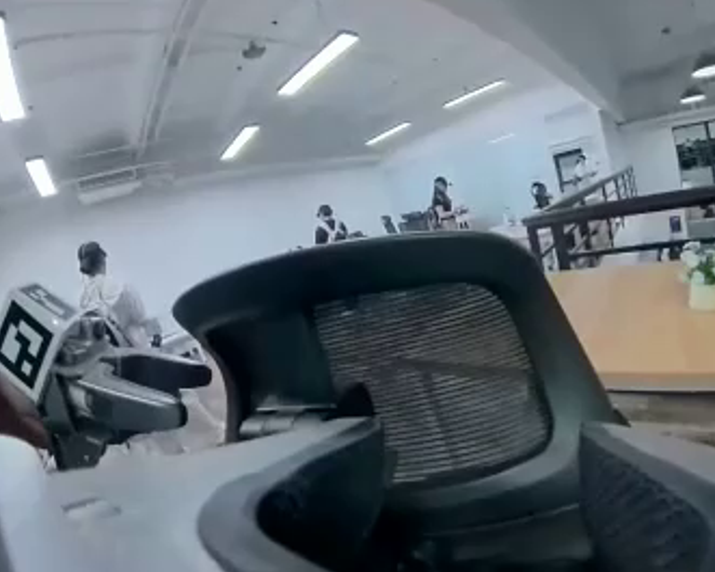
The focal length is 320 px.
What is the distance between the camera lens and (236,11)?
2789mm

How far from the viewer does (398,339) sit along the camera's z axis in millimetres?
194

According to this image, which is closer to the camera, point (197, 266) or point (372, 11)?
point (372, 11)

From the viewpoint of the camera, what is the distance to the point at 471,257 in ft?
0.548

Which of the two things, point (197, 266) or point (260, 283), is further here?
point (197, 266)

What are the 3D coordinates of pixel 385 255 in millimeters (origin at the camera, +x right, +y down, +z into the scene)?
(14, -16, 174)

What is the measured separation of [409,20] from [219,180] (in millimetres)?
4169

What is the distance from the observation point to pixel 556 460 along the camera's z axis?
16.1 cm

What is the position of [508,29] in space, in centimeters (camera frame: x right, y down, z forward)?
(79.3, -157.8, 149.0)

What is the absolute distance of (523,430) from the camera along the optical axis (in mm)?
179

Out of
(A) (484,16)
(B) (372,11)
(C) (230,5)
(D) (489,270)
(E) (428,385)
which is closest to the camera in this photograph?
(D) (489,270)

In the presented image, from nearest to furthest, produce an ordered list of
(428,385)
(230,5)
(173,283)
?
(428,385)
(230,5)
(173,283)

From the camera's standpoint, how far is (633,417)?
1.133m

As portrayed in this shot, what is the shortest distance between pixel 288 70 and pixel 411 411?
5.160 m

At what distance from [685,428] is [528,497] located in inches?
62.28

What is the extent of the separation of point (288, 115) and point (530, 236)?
213.24 inches

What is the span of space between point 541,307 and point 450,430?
9.6 centimetres

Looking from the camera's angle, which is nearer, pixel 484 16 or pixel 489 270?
pixel 489 270

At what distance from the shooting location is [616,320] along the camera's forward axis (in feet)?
2.380

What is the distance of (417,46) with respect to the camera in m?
3.998

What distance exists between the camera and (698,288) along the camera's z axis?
0.543 meters

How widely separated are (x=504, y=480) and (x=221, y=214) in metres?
6.453

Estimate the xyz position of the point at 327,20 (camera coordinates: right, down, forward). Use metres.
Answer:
(-0.566, -3.003, 3.250)
